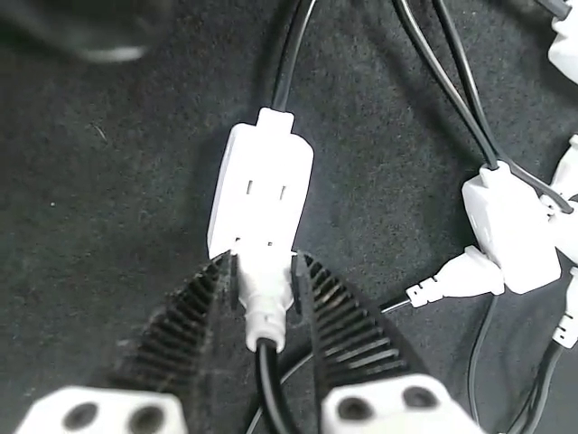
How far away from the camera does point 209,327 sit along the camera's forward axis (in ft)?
0.322

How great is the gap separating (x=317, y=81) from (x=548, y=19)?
9.7 centimetres

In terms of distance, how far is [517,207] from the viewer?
16.1 cm

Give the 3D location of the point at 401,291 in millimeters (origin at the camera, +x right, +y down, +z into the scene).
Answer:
(49, 35, 193)

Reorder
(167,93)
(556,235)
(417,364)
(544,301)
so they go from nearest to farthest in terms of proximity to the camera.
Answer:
(417,364) < (167,93) < (556,235) < (544,301)

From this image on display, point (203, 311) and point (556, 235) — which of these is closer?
point (203, 311)

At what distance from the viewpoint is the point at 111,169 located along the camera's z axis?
5.38 inches

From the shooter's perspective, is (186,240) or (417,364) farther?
(186,240)

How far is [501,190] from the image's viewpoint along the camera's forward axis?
0.161m

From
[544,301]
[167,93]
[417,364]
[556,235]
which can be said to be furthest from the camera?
[544,301]

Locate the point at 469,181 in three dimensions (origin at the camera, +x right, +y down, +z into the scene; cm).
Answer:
(7.3, -1.5, 17.3)

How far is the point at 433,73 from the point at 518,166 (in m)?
0.063

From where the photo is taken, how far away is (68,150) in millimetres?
131

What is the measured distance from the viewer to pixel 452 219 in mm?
183

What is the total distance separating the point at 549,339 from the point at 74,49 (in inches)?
10.66

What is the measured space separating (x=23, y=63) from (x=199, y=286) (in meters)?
0.084

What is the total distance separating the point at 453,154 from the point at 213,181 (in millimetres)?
99

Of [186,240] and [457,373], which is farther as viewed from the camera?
[457,373]

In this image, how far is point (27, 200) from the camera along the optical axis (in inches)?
5.26

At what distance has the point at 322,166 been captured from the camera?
0.157 meters

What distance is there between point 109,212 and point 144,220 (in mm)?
12

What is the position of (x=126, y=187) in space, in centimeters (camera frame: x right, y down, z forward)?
(-5.9, -1.0, 14.0)

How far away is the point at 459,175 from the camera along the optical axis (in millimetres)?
175
